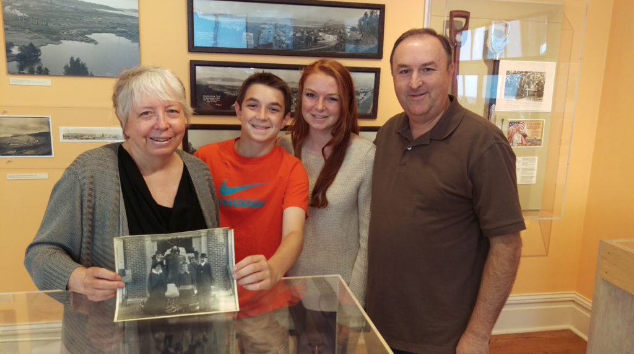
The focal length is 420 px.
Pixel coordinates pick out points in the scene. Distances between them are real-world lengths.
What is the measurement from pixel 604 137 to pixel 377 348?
118 inches

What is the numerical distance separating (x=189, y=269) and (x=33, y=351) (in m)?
0.49

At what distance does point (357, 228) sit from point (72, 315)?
1.29 metres

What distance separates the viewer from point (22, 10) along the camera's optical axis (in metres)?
2.44

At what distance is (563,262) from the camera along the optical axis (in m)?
3.51

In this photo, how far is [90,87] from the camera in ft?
8.54

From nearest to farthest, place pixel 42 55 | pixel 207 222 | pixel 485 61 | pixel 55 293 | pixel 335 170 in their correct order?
1. pixel 55 293
2. pixel 207 222
3. pixel 335 170
4. pixel 42 55
5. pixel 485 61

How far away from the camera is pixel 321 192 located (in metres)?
2.01

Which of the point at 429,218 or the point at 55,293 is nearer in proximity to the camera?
the point at 55,293

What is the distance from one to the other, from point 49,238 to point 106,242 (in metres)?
0.17

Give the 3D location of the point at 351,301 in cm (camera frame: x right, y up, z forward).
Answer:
(12, -41, 138)

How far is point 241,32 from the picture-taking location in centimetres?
272

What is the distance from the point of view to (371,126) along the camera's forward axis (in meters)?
2.99

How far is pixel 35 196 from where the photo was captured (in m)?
2.63

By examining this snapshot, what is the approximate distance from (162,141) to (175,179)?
0.19 meters

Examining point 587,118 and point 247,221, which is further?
point 587,118

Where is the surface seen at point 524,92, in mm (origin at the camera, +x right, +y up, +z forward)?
(1532, 626, 3074)

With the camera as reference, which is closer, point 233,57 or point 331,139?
point 331,139

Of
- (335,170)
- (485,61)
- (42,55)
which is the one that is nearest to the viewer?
(335,170)

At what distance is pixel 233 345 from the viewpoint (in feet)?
3.91

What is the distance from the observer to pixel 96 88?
261cm

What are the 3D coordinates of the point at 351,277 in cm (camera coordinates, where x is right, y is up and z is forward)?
(18, -50, 209)

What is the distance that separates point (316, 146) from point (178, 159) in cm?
74
